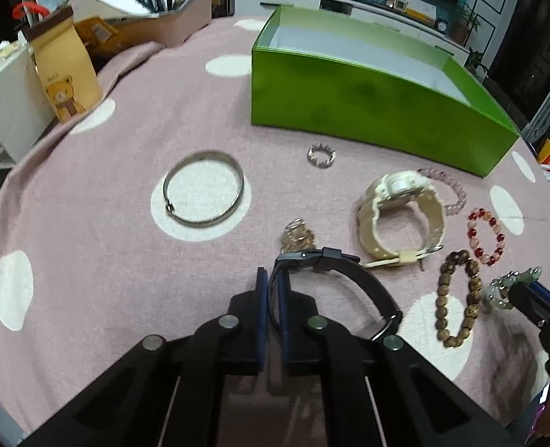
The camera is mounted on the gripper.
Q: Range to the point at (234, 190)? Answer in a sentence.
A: Along the camera's viewing axis, the point at (234, 190) is 16.8 cm out.
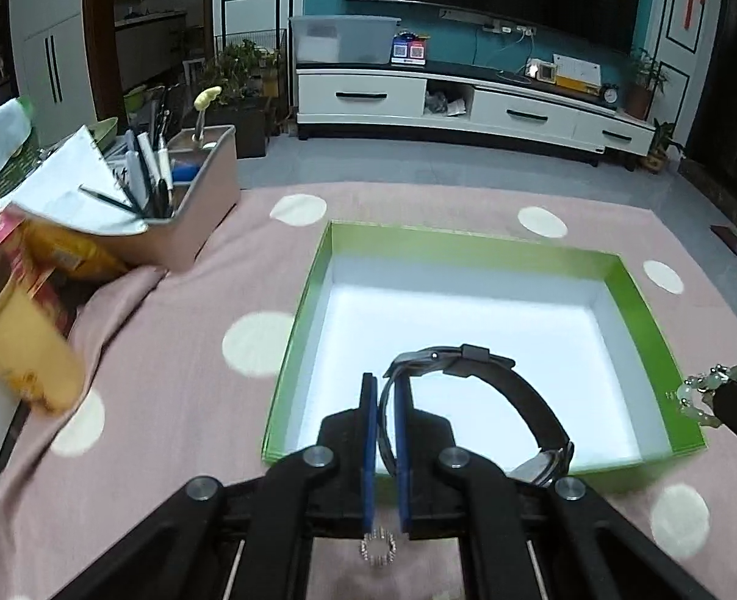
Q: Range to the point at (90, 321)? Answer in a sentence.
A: Along the camera's viewing axis, the point at (90, 321) is 28.9 cm out.
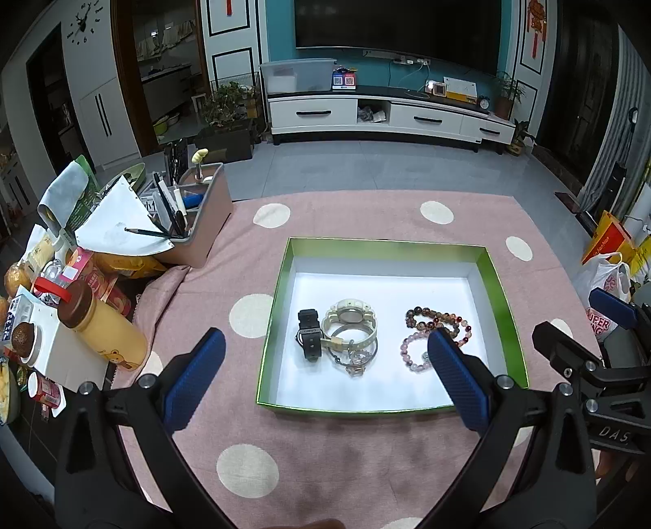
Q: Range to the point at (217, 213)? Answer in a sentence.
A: Along the camera's viewing axis, the point at (217, 213) is 41.8 cm out.
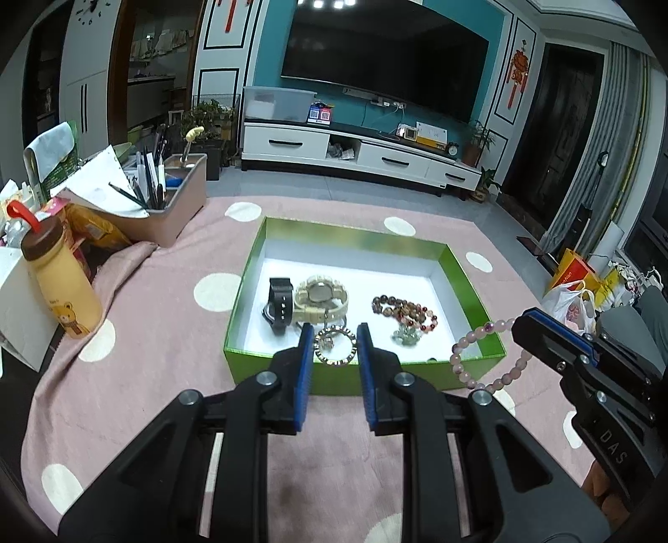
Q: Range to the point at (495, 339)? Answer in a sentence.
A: Along the camera's viewing axis, the point at (495, 339) is 23.7 cm out.
